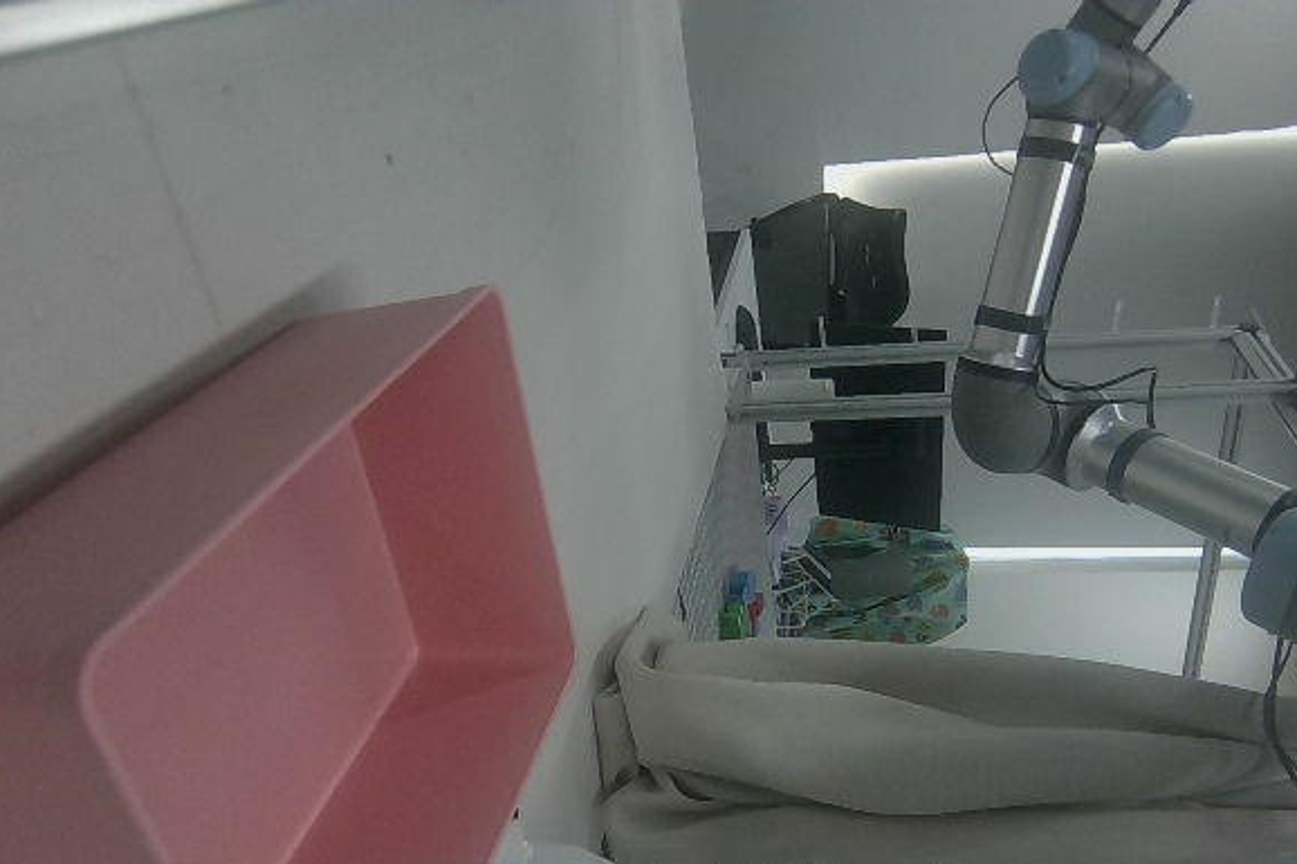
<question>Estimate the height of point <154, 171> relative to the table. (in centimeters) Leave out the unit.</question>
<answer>0.0</answer>
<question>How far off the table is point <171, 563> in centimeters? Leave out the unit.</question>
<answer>9.9</answer>
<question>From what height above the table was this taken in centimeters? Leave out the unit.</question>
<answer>30.1</answer>
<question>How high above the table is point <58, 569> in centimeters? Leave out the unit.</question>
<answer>5.8</answer>
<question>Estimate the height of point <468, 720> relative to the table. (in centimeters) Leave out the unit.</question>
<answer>5.4</answer>
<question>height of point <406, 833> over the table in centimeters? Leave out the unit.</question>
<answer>5.3</answer>
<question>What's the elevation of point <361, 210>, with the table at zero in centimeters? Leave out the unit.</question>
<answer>0.0</answer>
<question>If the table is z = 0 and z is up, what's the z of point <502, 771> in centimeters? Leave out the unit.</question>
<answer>8.7</answer>
